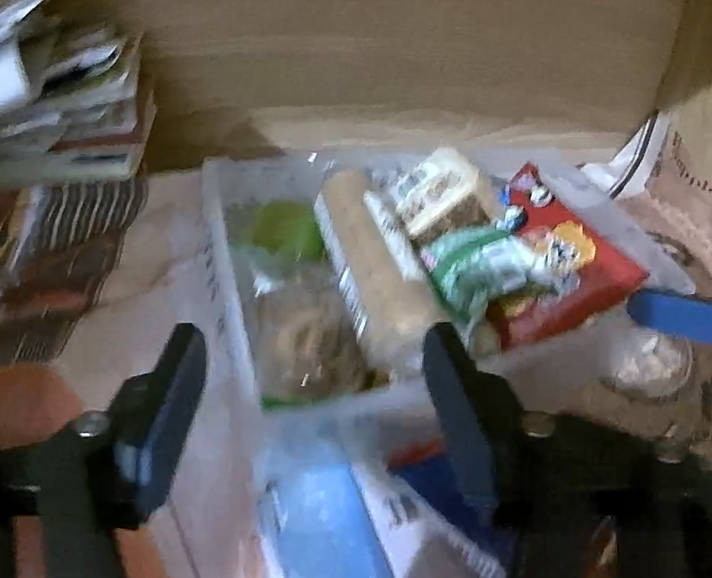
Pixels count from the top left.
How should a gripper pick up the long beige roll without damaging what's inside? Grip it gently around the middle and lift it straight up, since the contents may break if squeezed.
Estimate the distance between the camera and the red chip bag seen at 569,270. About 23.2 cm
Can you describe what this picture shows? A gripper's two dark fingers reach toward a translucent plastic bin of packaged items, with a stack of papers or books at the upper left.
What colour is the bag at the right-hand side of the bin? It is mostly red.
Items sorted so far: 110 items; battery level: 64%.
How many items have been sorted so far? So far, 110 items have been sorted.
